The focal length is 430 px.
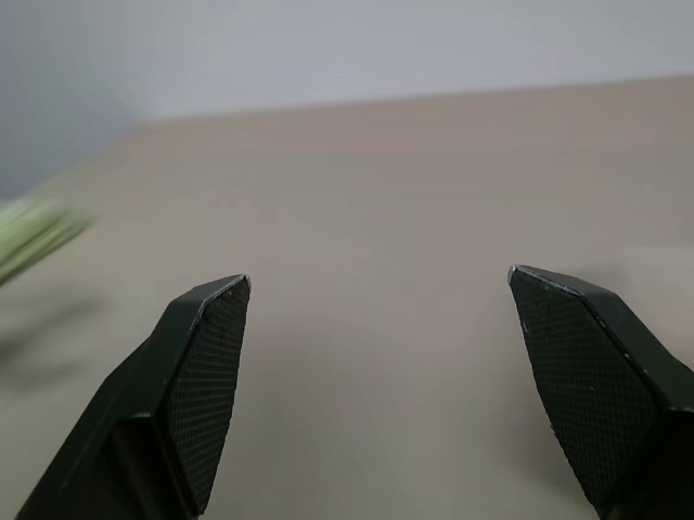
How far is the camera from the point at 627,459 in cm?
6.3

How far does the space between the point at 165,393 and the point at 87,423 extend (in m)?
0.01

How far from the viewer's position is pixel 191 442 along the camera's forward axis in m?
0.07

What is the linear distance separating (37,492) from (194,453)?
0.068ft

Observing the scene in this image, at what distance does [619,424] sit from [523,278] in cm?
3.7

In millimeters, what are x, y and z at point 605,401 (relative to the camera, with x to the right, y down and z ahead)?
(42, 23, 67)

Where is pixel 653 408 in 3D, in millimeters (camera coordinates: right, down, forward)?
(43, 21, 59)

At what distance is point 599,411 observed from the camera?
0.07 meters

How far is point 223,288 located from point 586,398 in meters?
0.07

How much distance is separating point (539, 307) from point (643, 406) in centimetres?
3.0

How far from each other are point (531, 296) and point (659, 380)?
33 millimetres

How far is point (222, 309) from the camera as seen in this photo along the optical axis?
0.08 meters

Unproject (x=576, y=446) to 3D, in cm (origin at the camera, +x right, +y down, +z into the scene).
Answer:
(4.2, 3.3, 7.5)

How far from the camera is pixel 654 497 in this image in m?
0.06

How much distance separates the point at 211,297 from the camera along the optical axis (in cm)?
7.9

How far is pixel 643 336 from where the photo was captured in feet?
0.22

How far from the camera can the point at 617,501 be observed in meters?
0.07

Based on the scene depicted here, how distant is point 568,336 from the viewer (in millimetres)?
77
